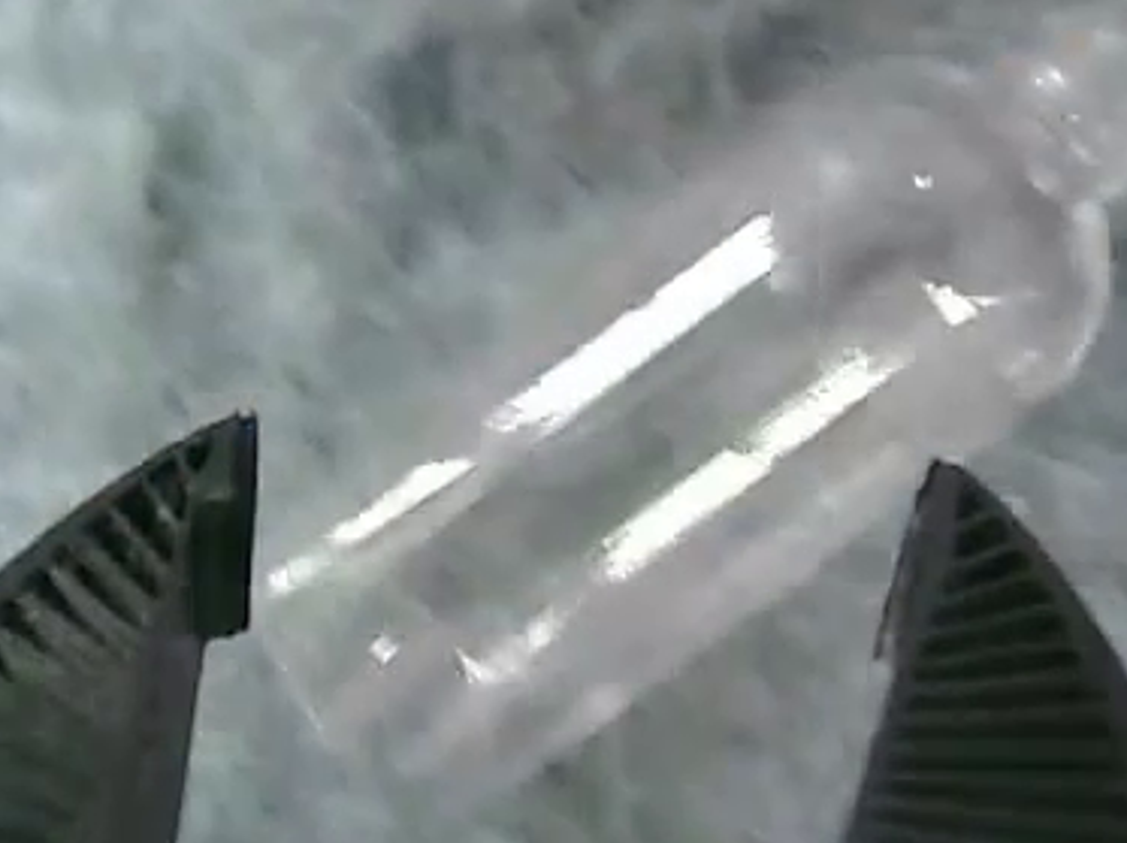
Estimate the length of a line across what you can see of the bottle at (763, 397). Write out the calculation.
Actual size ≈ 4.7 cm
Endpoints: (631, 228), (866, 528)
Size in pixels = √((866 - 631)² + (528 - 228)²) = 381 px
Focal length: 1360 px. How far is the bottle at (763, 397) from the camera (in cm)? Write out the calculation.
Distance = focal length · actual size / size in pixels = 1360 · 4.7 / 381 = 16.8 cm
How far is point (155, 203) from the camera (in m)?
0.20
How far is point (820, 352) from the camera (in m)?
0.17
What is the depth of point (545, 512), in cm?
18.1
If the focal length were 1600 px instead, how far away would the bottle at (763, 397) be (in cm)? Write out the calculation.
Distance = focal length · actual size / size in pixels = 1600 · 4.7 / 381 = 19.7 cm
